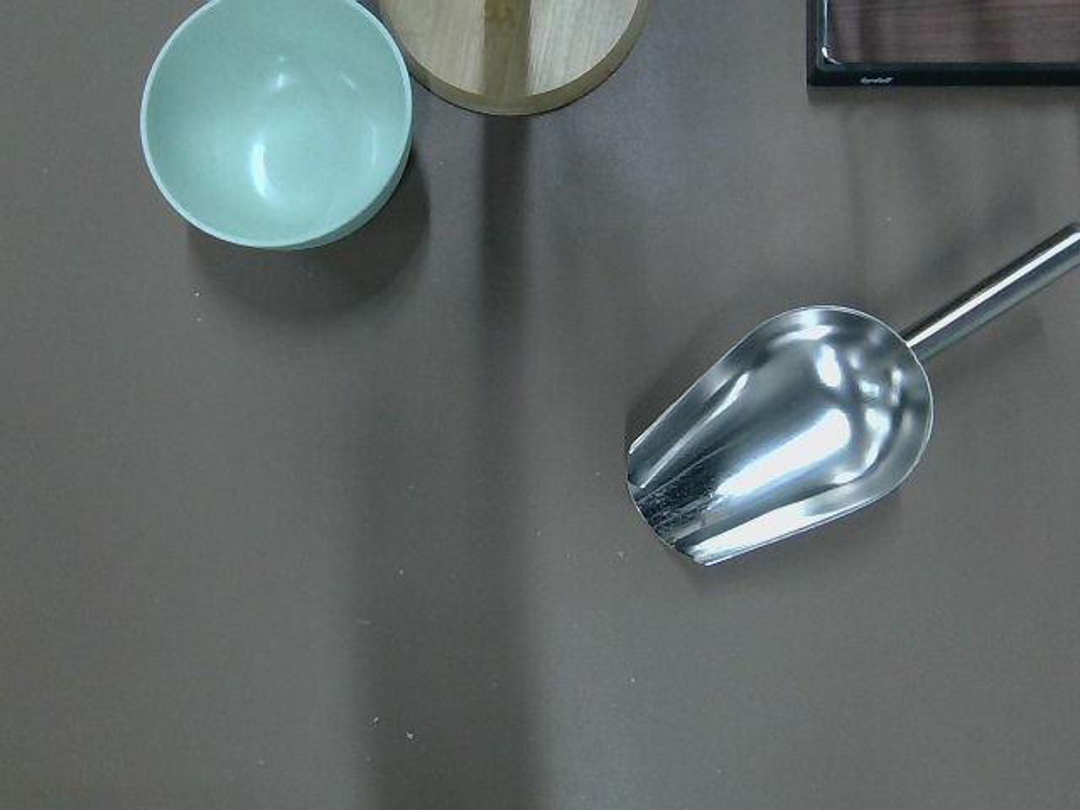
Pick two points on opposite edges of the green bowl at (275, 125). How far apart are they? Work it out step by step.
True size ≈ 13.2 cm
Edges: (140, 124), (410, 124)
Size in the image = 410 - 140 = 270 px
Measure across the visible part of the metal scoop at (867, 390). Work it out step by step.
True size ≈ 8.8 cm
Edges: (834, 307), (903, 480)
Size in the image = √((903 - 834)² + (480 - 307)²) = 186 px
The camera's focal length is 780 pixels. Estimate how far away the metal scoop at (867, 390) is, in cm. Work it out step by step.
Depth = focal length · true size / size in the image = 780 · 8.8 / 186 = 36.9 cm
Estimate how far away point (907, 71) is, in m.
0.411
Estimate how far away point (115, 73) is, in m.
0.447
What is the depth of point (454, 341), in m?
0.420
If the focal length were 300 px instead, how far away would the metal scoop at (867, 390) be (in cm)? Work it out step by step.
Depth = focal length · true size / size in the image = 300 · 8.8 / 186 = 14.2 cm
